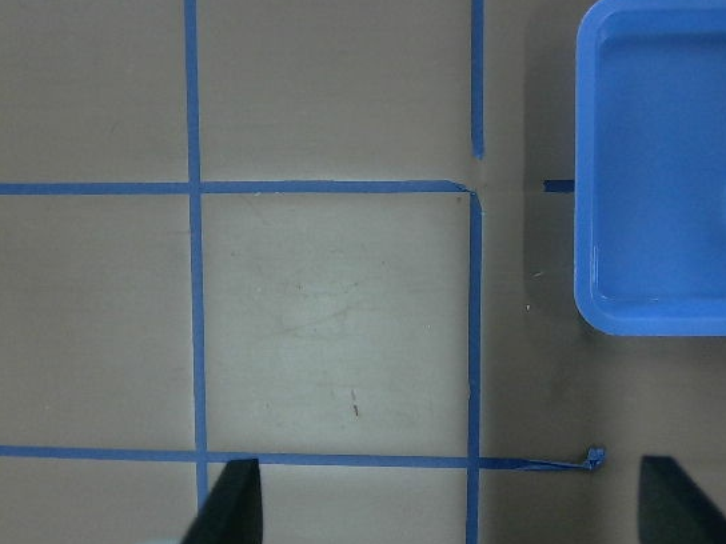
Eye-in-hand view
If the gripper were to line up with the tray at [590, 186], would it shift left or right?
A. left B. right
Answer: B
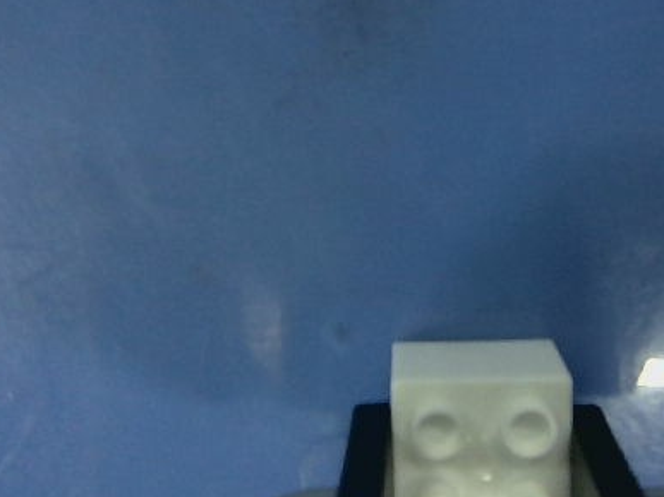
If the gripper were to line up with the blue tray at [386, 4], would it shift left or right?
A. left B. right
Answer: A
